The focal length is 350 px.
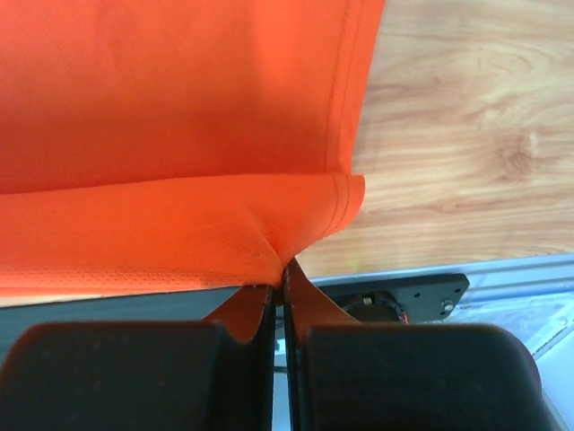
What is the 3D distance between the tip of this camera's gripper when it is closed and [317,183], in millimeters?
48

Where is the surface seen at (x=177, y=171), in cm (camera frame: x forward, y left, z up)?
(19.2, 5.8, 2.4)

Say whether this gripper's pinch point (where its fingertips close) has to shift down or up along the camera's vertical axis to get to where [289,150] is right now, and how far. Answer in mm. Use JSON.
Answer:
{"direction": "up", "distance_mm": 56}

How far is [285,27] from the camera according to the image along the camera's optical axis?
6.05 inches

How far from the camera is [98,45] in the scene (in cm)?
15.0

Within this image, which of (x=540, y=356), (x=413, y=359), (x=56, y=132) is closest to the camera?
(x=413, y=359)

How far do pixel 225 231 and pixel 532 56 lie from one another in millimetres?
185

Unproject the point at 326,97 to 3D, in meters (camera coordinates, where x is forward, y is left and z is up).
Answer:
(0.178, -0.023, 0.060)

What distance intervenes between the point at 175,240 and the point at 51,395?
12.3cm

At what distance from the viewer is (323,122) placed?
7.38 inches

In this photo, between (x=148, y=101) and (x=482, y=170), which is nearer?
(x=148, y=101)

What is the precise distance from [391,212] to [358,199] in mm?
72

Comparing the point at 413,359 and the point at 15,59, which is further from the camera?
the point at 15,59

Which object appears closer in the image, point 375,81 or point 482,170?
point 375,81

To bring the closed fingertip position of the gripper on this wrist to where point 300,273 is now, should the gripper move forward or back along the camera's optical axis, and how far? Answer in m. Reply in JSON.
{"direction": "back", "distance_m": 0.032}

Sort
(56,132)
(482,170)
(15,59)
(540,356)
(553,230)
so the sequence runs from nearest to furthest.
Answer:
(15,59)
(56,132)
(482,170)
(553,230)
(540,356)

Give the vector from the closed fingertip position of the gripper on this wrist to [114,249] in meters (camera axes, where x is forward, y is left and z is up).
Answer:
(0.002, 0.073, 0.005)

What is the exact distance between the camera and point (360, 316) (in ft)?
0.945

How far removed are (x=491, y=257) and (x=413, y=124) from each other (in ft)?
0.597

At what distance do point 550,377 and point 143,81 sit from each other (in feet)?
2.224

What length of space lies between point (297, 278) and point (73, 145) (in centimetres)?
14.2

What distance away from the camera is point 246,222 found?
150 mm

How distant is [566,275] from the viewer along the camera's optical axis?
1.157 feet

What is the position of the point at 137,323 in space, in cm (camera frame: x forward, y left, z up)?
(3.5, 1.5, -1.1)

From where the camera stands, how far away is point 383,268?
30.1 cm

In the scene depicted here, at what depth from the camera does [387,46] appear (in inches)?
6.65

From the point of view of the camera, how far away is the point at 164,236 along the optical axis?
0.499ft
